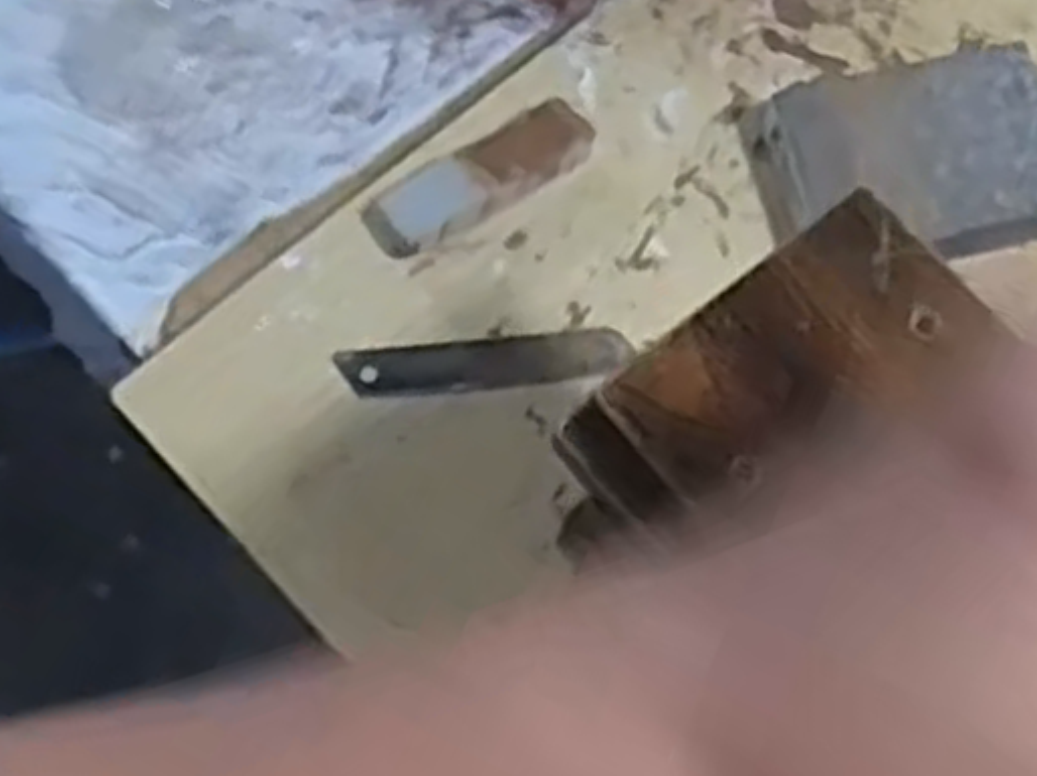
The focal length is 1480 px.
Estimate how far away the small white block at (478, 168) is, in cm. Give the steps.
Endpoints: (372, 237), (588, 121)
Real span: about 8.7 cm
Span in the image = sqrt((588 - 372)^2 + (237 - 121)^2) = 245 px
Depth = focal length * real span / span in the image = 1480 * 8.7 / 245 = 52.6 cm
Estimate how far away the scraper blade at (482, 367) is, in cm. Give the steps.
Endpoints: (343, 379), (633, 350)
Real span: about 9.9 cm
Span in the image = sqrt((633 - 343)^2 + (379 - 350)^2) = 291 px
Depth = focal length * real span / span in the image = 1480 * 9.9 / 291 = 50.4 cm
